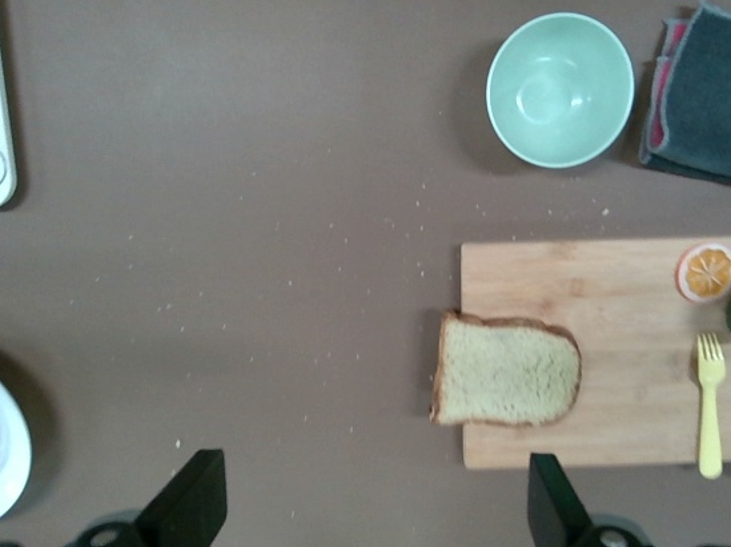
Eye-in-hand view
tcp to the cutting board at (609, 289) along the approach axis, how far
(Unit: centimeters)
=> About 33.5 centimeters.
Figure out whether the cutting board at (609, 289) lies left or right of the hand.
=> Should be right.
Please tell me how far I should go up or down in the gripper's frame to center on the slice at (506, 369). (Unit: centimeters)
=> The gripper should go 6.7 centimeters down.
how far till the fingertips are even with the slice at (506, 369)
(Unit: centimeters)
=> 32.8 centimeters from the fingertips.
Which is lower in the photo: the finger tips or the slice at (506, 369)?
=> The finger tips are lower in the photo.
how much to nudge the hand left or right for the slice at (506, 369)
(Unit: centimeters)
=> Approximately 10.1 centimeters right.
